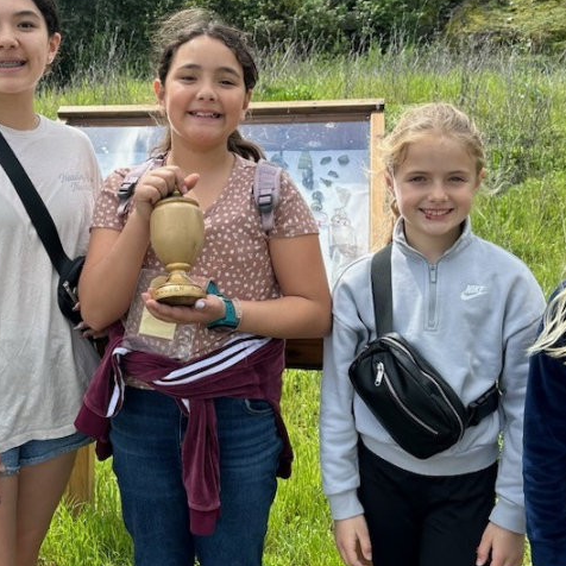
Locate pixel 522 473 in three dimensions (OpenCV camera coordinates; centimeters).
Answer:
(57, 46, 228)

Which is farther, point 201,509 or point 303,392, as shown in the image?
point 303,392

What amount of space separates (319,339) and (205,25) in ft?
3.10

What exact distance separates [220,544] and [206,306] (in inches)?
26.8

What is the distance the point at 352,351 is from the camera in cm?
238

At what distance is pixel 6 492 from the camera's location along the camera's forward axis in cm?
232

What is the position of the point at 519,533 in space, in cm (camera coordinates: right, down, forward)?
(57, 61, 230)

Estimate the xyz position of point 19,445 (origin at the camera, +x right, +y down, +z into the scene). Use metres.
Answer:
(-0.69, 0.43, 2.32)

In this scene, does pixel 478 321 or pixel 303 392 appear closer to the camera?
pixel 478 321

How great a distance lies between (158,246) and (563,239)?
6.38m

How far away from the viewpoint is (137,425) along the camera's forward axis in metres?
2.32

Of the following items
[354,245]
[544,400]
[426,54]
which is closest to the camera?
[544,400]

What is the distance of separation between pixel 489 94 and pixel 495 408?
28.5 ft

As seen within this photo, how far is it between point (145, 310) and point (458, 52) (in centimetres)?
1527

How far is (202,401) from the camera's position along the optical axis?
226 cm

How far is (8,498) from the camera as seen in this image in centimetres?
233

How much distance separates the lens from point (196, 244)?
6.80 feet

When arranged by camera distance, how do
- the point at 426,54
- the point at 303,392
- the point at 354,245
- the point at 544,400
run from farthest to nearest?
the point at 426,54
the point at 303,392
the point at 354,245
the point at 544,400

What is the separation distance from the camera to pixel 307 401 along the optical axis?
210 inches

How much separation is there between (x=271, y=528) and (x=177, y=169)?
2311 mm

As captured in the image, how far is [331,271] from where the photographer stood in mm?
3437

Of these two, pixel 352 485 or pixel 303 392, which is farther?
pixel 303 392

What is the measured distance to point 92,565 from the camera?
366 cm
